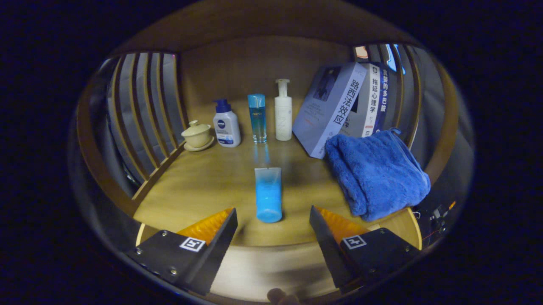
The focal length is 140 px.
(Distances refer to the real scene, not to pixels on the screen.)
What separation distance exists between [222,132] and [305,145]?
200 mm

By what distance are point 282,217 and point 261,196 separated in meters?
0.046

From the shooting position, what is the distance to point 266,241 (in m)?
0.136

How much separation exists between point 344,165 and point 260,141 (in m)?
0.225

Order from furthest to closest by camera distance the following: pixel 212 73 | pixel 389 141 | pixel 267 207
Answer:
pixel 212 73 > pixel 389 141 > pixel 267 207

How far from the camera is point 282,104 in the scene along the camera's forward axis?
0.309m

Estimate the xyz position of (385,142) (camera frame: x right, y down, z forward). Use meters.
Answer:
(0.212, -0.035, 0.204)

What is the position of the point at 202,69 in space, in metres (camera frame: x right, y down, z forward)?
(-0.204, -0.284, 0.268)

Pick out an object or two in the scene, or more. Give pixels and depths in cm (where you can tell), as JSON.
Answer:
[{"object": "folded blue towel", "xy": [376, 171], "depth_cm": 15.2}, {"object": "tall white pump bottle", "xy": [283, 111], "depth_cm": 31.9}, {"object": "saucer", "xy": [199, 148], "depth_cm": 31.5}, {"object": "wooden countertop", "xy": [203, 182], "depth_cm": 22.6}, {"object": "clear blue bottle", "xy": [257, 118]}, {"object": "light blue tube", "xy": [268, 194], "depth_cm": 16.0}]

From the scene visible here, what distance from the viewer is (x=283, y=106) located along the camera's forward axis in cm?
31.1

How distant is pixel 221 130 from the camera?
31.0cm

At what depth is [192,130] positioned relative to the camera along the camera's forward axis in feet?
0.963

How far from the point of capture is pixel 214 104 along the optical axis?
0.344 m

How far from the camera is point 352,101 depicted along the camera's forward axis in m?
0.212

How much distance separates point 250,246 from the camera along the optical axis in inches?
5.13

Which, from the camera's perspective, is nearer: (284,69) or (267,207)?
(267,207)

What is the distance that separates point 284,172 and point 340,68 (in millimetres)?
280

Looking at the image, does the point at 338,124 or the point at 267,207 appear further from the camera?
the point at 338,124
